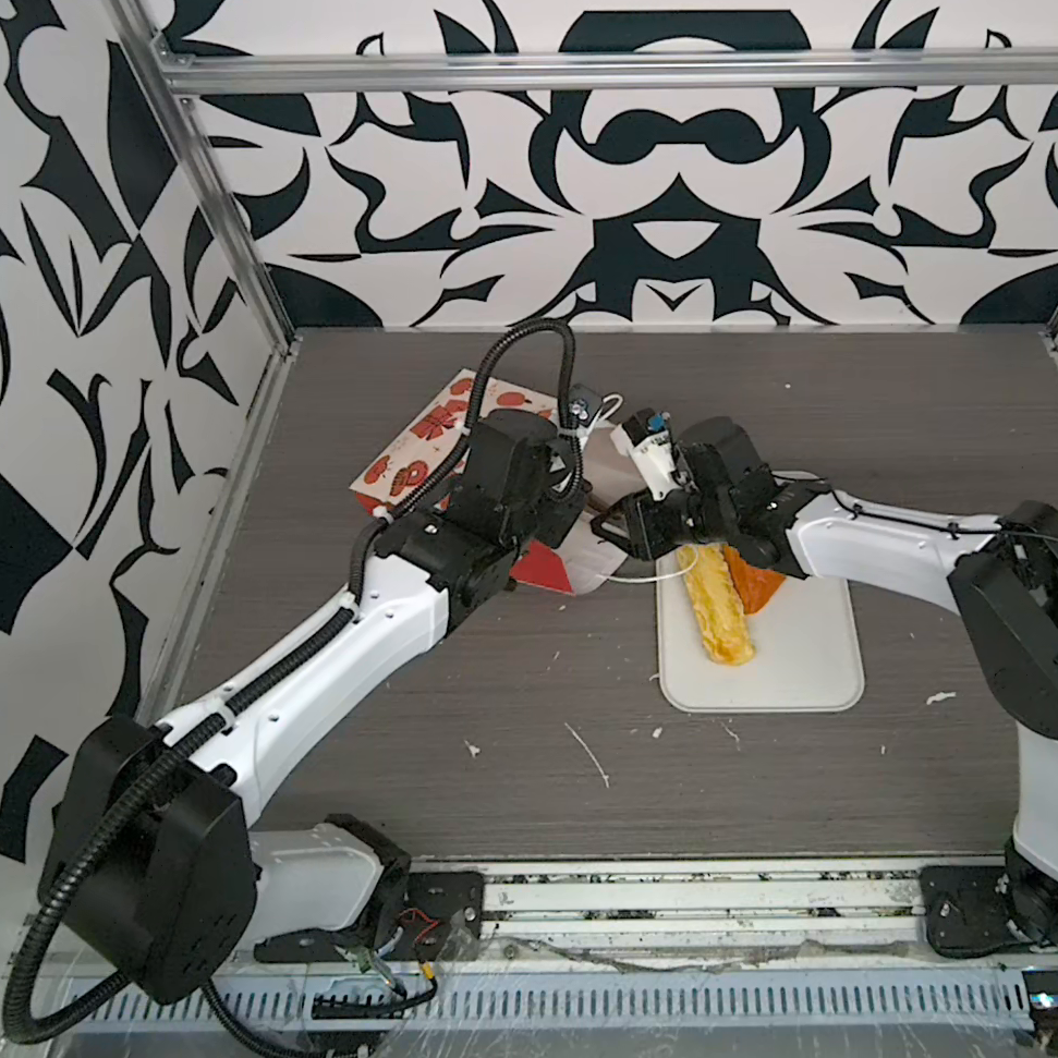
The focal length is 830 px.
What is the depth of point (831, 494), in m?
0.70
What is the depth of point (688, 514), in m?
0.81
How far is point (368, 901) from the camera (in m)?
0.64
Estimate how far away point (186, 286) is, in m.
1.04
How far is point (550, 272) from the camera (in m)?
1.20
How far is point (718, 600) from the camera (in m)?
0.92
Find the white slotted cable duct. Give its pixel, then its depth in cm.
(258, 1002), 71.3 cm
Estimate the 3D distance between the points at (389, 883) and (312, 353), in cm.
78.2
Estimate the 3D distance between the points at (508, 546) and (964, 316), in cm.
91.0
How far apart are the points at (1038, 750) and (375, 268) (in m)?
1.00
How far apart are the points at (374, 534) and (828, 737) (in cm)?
53.3
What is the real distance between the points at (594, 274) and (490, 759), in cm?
66.4
